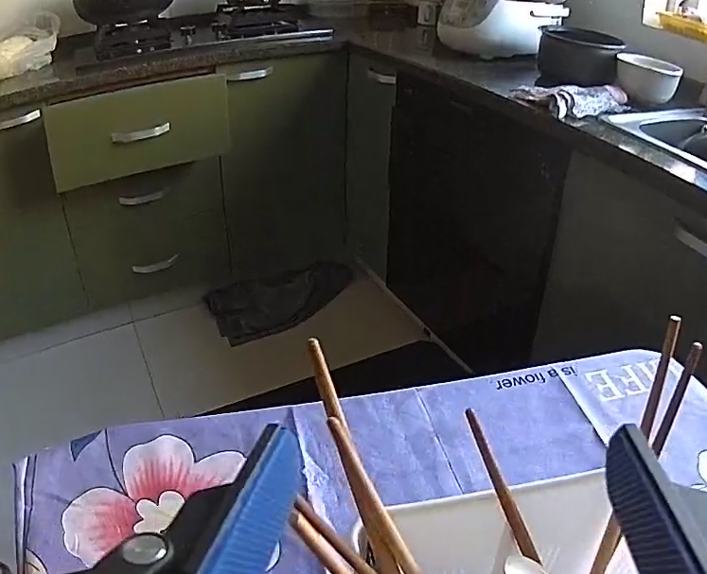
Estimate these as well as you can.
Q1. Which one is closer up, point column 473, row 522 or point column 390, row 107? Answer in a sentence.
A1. Point column 473, row 522 and point column 390, row 107 differ in depth, and the closer of them is point column 473, row 522.

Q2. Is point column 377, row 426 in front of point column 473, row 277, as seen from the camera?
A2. Yep.

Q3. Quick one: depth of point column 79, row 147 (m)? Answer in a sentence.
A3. Measured from the camera, point column 79, row 147 is 1.3 m away.

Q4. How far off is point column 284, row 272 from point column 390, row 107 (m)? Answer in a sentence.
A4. A string stretched from point column 390, row 107 to point column 284, row 272 would measure 0.7 m.

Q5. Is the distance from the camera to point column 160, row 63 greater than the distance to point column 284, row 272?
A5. Nope.

